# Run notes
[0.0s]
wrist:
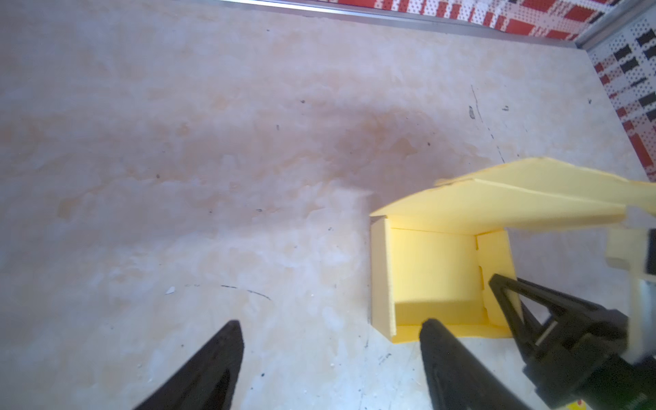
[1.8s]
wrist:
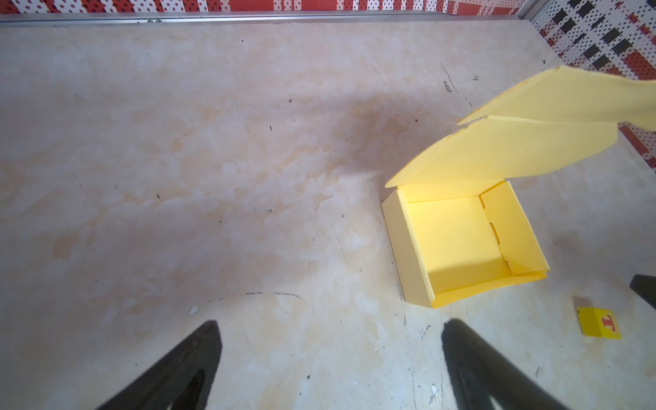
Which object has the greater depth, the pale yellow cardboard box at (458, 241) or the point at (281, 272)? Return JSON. {"answer": "pale yellow cardboard box at (458, 241)"}
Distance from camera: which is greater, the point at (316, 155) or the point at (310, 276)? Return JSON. {"answer": "point at (316, 155)"}
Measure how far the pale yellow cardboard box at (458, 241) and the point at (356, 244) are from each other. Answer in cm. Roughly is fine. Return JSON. {"answer_cm": 13}
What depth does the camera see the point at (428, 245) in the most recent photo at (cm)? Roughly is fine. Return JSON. {"answer_cm": 27}
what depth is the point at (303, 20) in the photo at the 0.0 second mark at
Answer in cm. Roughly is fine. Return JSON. {"answer_cm": 33}
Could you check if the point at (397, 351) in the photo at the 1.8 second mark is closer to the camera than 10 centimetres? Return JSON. {"answer": false}
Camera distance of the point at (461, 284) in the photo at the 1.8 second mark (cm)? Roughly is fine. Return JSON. {"answer_cm": 26}
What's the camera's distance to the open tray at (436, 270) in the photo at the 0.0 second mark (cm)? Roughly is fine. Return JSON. {"answer_cm": 28}
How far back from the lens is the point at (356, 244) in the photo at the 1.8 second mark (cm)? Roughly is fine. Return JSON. {"answer_cm": 24}
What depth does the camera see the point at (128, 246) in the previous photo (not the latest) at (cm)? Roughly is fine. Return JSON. {"answer_cm": 21}
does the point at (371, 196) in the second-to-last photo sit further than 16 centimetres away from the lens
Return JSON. {"answer": true}
